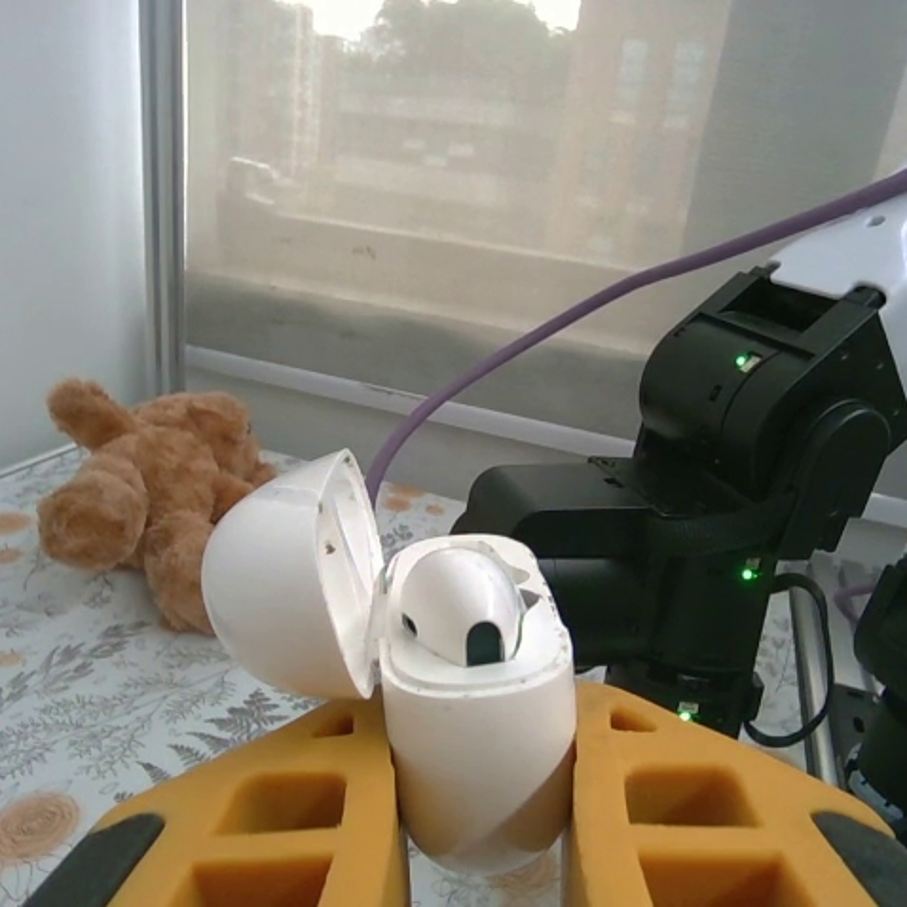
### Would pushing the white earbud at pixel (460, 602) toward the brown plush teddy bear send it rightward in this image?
no

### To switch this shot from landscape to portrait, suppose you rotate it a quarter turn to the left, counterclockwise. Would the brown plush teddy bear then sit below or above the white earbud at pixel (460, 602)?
below

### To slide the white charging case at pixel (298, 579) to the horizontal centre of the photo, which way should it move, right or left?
right

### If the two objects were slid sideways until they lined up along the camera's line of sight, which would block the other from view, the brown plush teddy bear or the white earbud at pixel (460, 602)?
the white earbud

